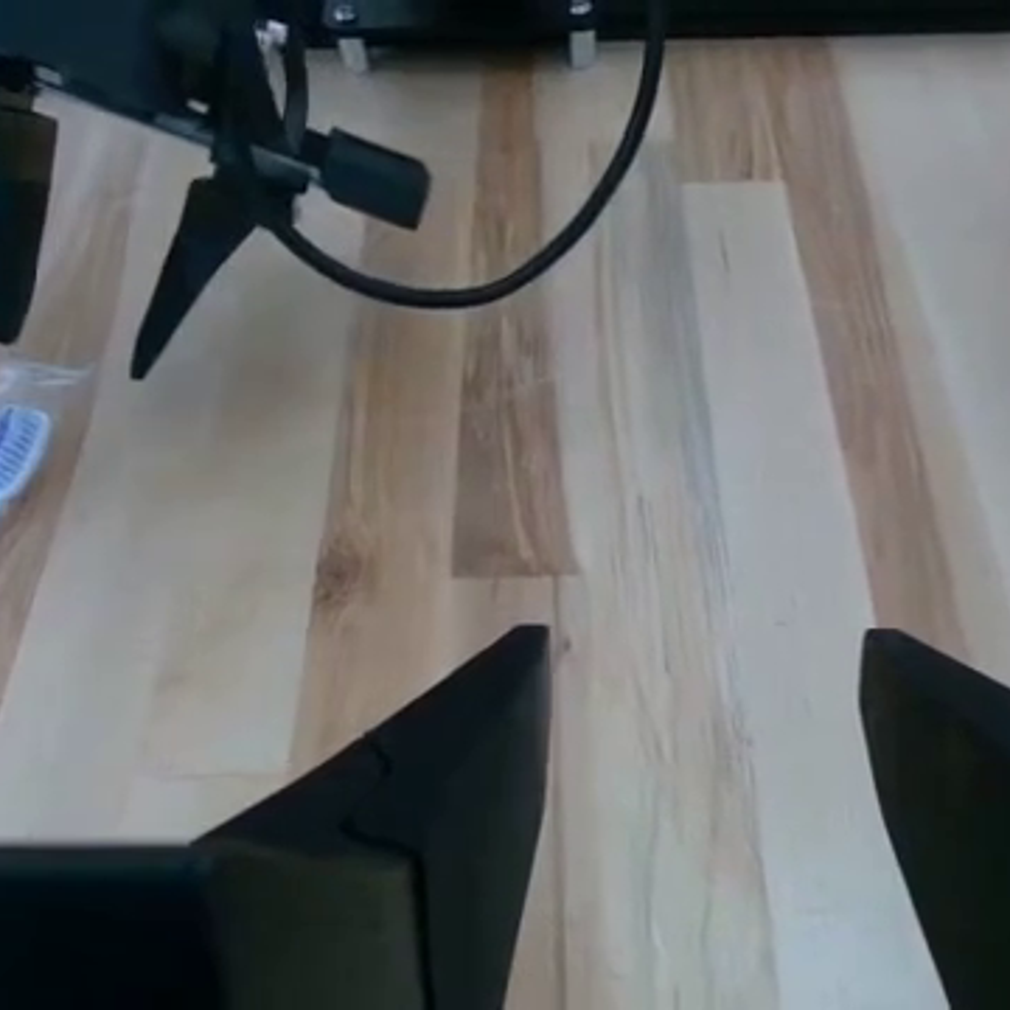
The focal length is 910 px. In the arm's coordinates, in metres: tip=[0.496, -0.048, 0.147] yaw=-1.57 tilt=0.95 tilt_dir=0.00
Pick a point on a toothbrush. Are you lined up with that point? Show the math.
Toothbrush: at (7, 453)
Going straight down, the gripper lands at: (659, 906)
Gap right in the image ≈ -0.209 m
Gap up in the image ≈ 0.132 m
Image right, in the arm's axes = (cos(yaw), sin(yaw)) = (cos(-1.57), sin(-1.57)) = (0.001, -1.000)
Image up, in the arm's axes = (-sin(yaw), cos(yaw)) = (1.000, 0.001)
Move = gap right × image right + gap up × image up = -0.209 × (0.001, -1.000) + 0.132 × (1.000, 0.001) = (0.132, 0.209) m
New position = tip + move = (0.496, -0.048) + (0.132, 0.209) = (0.628, 0.161) m
Length of the move = √(0.132² + 0.209²) = 0.247 m
Lined up (within 0.02 m)? 0.247 ≥ 0.02, so no
